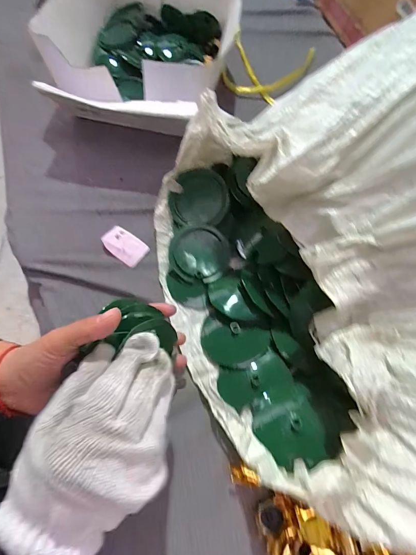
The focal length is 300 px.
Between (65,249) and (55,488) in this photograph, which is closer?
(55,488)

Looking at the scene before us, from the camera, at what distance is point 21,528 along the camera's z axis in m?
0.18

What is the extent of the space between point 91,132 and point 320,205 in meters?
0.37

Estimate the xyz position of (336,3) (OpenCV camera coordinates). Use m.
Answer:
(0.294, -0.631, 0.706)

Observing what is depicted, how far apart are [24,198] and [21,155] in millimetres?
79

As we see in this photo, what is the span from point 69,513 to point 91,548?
0.154 ft

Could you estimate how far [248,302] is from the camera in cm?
35.7

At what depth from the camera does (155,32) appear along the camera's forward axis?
52.9 centimetres

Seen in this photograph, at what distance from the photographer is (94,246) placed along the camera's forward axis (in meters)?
0.37

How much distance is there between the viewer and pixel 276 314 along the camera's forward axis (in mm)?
340

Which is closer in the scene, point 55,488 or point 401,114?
point 55,488

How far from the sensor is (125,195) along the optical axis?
415 mm

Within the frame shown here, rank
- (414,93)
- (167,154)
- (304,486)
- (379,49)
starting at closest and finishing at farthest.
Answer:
(304,486), (414,93), (379,49), (167,154)

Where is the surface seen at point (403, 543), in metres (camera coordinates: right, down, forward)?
(0.131, 0.179, 0.214)

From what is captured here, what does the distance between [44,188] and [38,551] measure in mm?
392

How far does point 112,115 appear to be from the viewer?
0.45 metres

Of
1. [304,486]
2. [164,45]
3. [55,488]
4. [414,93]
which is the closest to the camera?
[55,488]

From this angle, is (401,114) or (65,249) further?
(65,249)

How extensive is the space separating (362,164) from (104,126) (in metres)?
0.39

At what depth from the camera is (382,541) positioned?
0.22 m

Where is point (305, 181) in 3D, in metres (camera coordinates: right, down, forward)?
(0.093, -0.093, 0.297)

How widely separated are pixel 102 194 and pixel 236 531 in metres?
0.41

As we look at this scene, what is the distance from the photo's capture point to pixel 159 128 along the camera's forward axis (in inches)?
18.60
